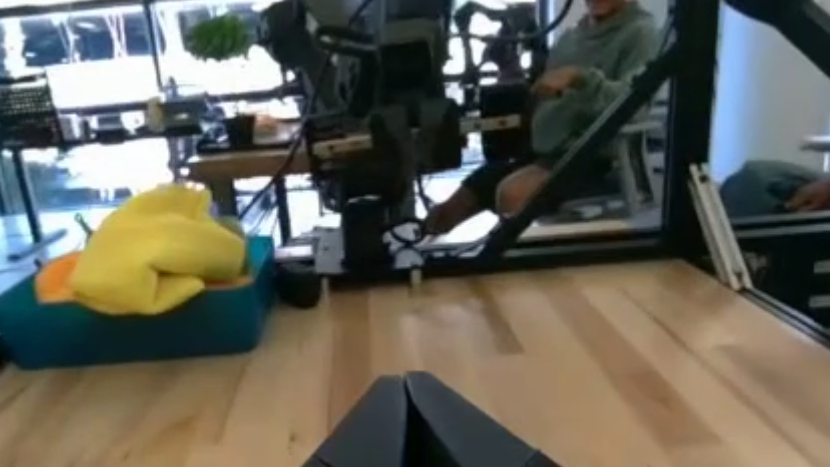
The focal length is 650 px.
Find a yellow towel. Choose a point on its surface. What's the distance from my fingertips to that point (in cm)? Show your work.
Where the fingertips would meet: at (399, 403), depth: about 11.0 cm
Yellow towel: at (161, 251), depth: about 57.8 cm
Ahead = object depth - fingertip depth = 57.8 - 11.0 = 46.8 cm
Right of the fingertips: about -16.8 cm
Down from the fingertips: about -5.3 cm
Straight-line distance = sqrt(ahead^2 + right^2 + down^2) = sqrt(46.8^2 + (-16.8)^2 + (-5.3)^2) = 50.0 cm
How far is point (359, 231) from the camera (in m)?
0.748
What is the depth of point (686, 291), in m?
0.651
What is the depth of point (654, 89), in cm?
71.2
